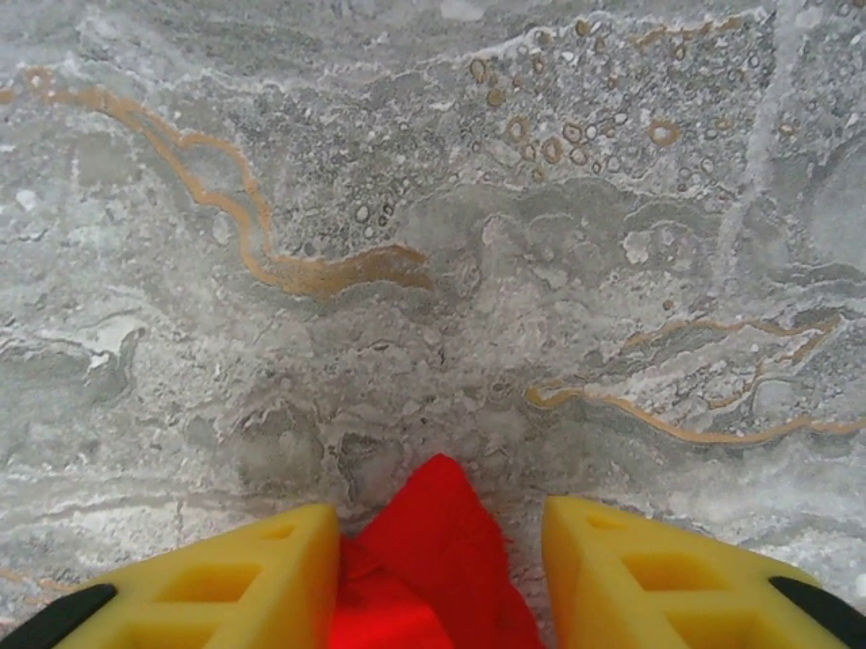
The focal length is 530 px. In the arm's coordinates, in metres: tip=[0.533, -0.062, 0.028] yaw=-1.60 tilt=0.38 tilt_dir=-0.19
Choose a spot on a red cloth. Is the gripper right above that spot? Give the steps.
Red cloth: pixel (425, 582)
Going straight down, the gripper lands at: (440, 524)
Error right in the picture ≈ -0.004 m
Error up in the picture ≈ -0.008 m
Picture right, in the arm's axes = (cos(yaw), sin(yaw)) = (cos(-1.60), sin(-1.60)) = (-0.029, -1.000)
Picture up, in the arm's axes = (-sin(yaw), cos(yaw)) = (1.000, -0.029)
Move = error right × picture right + error up × picture up = -0.004 × (-0.029, -1.000) + (-0.008) × (1.000, -0.029) = (-0.008, 0.004) m
Goal = tip + move = (0.533, -0.062) + (-0.008, 0.004) = (0.525, -0.058) m
Length of the move = √((-0.008)² + 0.004²) = 0.009 m
Lined up (within 0.02 m)? 0.009 < 0.02, so yes
